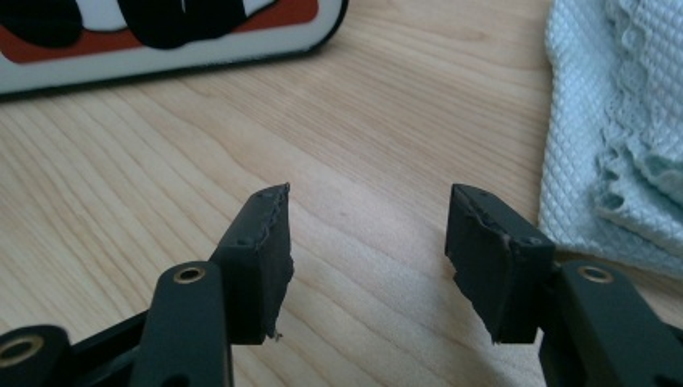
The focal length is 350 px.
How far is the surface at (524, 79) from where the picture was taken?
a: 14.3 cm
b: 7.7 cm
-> a
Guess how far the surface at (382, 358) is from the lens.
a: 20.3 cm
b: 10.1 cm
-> b
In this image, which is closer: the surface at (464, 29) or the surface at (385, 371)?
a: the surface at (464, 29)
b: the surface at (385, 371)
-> b
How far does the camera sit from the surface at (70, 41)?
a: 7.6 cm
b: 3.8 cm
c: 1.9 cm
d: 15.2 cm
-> d
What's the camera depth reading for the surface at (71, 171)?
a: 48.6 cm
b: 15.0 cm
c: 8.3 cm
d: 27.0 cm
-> b
